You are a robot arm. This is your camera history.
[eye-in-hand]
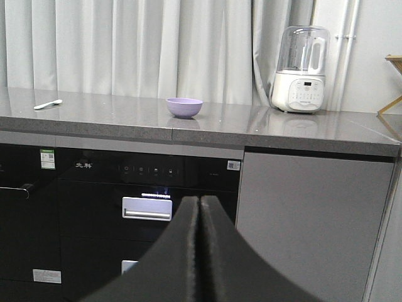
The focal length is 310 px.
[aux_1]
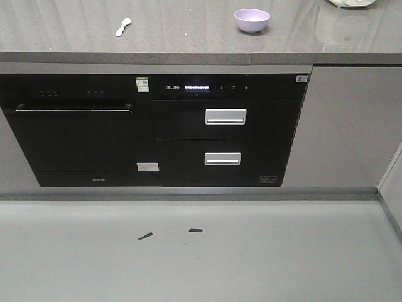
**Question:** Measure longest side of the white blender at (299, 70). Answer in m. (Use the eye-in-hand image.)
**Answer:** 0.37 m.

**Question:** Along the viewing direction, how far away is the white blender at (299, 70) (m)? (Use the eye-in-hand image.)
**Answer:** 1.39 m.

